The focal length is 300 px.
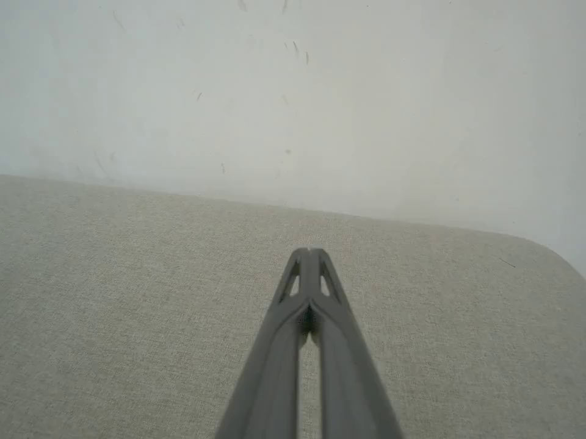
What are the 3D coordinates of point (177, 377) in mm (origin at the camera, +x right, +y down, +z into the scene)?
(-82, 112, 212)

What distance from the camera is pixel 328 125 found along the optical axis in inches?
20.43

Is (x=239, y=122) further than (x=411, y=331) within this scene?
Yes

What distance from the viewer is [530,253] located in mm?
394

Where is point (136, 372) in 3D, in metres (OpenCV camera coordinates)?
(-0.111, 0.109, 0.212)

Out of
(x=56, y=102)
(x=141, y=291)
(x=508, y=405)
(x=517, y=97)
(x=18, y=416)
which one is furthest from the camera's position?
(x=56, y=102)

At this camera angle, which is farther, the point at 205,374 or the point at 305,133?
the point at 305,133

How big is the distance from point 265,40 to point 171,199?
0.920ft

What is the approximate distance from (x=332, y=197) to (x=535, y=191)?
35.5 cm

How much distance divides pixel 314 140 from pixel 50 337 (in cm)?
44.1

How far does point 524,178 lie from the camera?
49.0cm

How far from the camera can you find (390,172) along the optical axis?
1.754 ft

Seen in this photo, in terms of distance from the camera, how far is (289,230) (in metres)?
0.400

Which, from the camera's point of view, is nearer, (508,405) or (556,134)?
(508,405)

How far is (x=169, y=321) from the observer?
25.3cm

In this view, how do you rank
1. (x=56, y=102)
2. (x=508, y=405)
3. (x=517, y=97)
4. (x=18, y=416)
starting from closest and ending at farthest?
1. (x=18, y=416)
2. (x=508, y=405)
3. (x=517, y=97)
4. (x=56, y=102)

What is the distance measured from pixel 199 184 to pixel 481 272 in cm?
51.5

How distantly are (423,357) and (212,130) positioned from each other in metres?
0.496

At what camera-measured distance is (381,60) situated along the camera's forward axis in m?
0.461

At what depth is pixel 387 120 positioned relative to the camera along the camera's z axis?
497 millimetres

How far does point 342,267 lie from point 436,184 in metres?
0.300

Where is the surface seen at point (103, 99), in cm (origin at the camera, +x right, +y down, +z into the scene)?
(-34.1, -21.6, 57.8)

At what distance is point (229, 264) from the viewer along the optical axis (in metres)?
0.327
